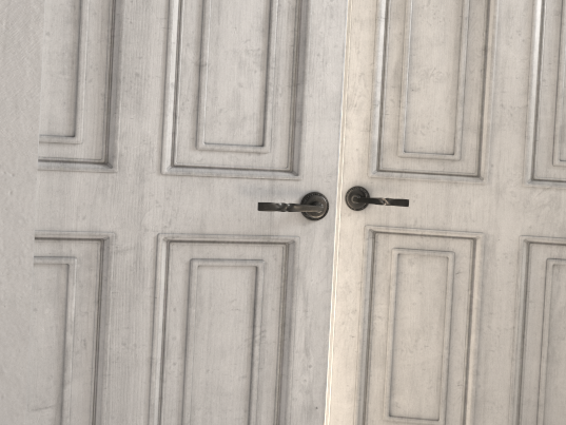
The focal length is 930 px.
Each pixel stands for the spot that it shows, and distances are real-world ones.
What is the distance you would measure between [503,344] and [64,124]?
1493 millimetres

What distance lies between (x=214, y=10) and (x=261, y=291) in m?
0.77

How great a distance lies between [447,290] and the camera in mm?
2969

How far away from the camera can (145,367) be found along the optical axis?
252cm

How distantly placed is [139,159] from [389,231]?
91 centimetres

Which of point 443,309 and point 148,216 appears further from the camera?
point 443,309

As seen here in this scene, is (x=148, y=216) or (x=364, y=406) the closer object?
(x=148, y=216)

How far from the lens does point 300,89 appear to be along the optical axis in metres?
2.55

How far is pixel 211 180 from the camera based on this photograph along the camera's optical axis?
2512 millimetres

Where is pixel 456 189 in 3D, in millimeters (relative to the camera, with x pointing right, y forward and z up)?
(550, 2928, 73)

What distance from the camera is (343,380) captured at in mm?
3046

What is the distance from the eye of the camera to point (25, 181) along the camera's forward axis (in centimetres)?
240

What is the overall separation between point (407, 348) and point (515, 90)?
896mm

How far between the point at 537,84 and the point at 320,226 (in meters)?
0.87

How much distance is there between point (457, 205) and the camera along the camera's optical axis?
293 centimetres

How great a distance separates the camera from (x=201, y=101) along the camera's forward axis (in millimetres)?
2499

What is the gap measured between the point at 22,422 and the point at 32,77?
868mm

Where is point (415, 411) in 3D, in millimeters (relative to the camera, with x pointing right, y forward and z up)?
(429, 3028, -642)

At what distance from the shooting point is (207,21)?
8.14 feet

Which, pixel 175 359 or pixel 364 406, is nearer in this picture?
pixel 175 359

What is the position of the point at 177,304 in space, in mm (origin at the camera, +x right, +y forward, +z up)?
(-279, 2545, -243)
